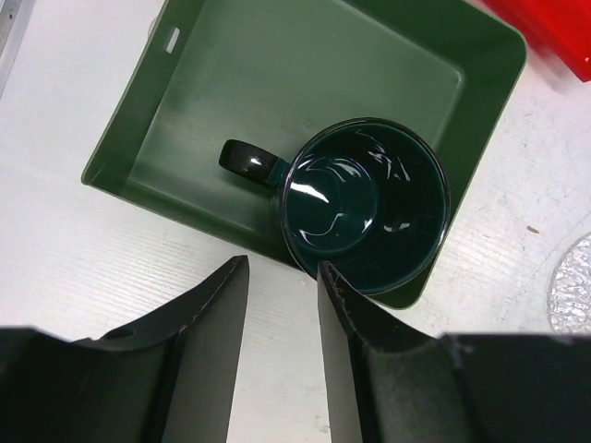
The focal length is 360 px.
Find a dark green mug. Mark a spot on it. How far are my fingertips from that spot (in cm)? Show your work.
Where the fingertips would meet: at (281, 267), depth ≈ 14.9 cm
Dark green mug: at (364, 193), depth ≈ 25.5 cm
Ahead = object depth - fingertip depth = 25.5 - 14.9 = 10.6 cm
Right of the fingertips ≈ 5.5 cm
Down from the fingertips ≈ -4.0 cm
Total distance = √(ahead² + right² + down²) = √(10.6² + 5.5² + (-4.0)²) = 12.6 cm
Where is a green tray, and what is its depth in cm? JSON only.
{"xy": [263, 73], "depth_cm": 24.7}
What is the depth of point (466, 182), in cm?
21.9
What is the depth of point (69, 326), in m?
0.243
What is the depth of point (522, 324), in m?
0.302
